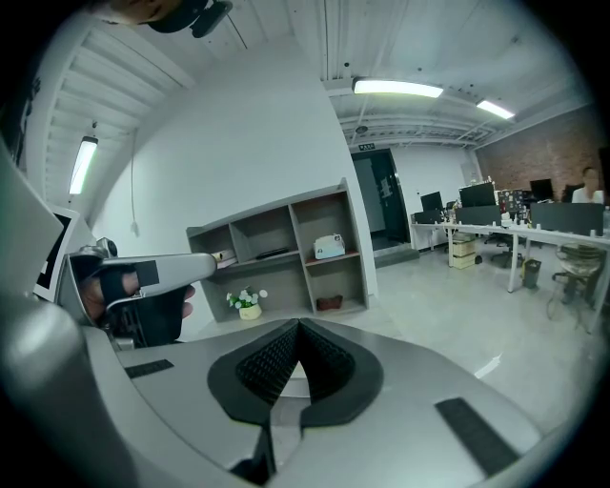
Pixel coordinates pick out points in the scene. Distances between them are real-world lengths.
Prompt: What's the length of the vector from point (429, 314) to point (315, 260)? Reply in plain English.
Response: Measured in 3D, the distance from point (429, 314) to point (315, 260) is 1.56 metres.

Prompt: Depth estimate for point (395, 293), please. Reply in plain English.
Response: The distance from the camera to point (395, 293) is 1.78 metres.

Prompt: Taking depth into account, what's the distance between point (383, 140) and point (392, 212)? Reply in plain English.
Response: The estimated distance from point (392, 212) to point (383, 140) is 1.75 metres.

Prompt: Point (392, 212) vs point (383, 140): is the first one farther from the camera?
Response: Yes

